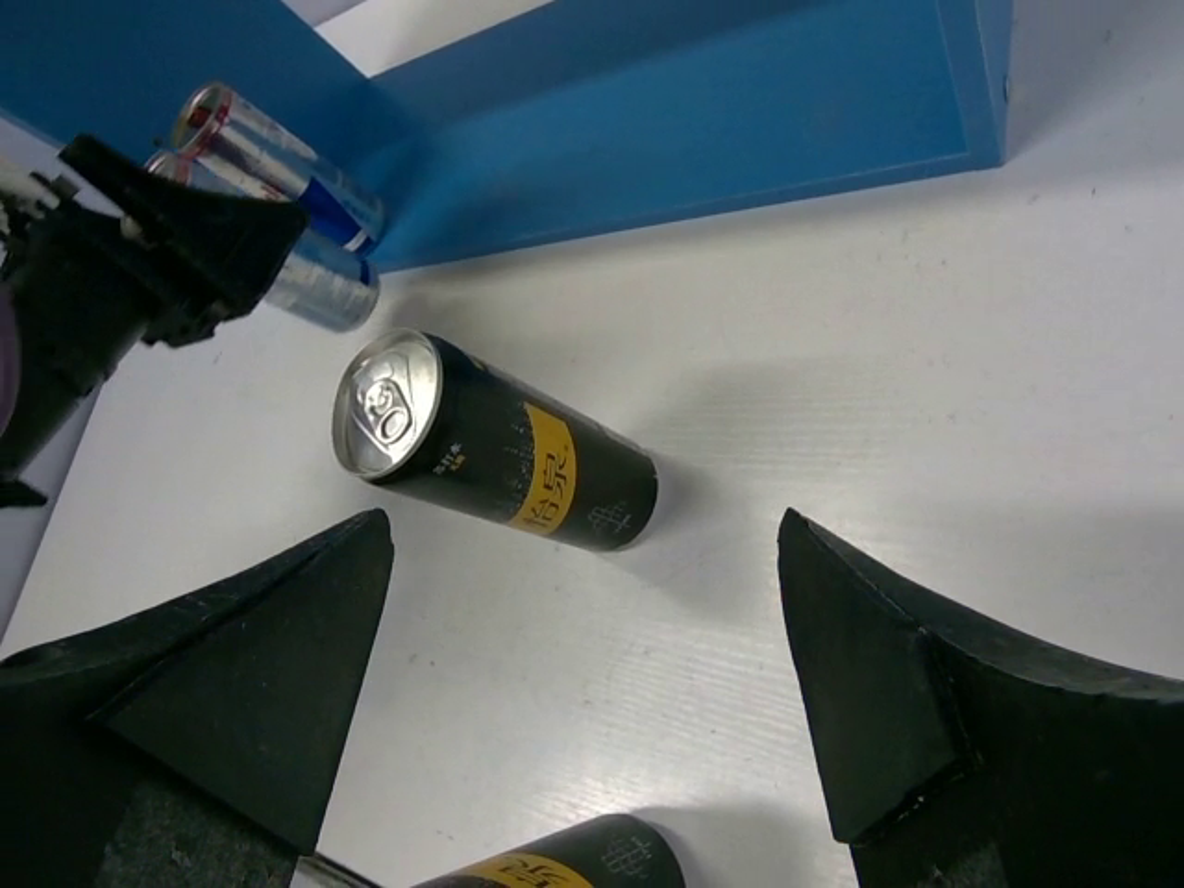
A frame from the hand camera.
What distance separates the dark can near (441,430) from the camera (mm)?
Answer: 234
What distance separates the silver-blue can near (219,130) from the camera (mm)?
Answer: 442
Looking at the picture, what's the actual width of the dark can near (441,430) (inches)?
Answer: 2.0
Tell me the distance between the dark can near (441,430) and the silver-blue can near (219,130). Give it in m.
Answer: 0.335
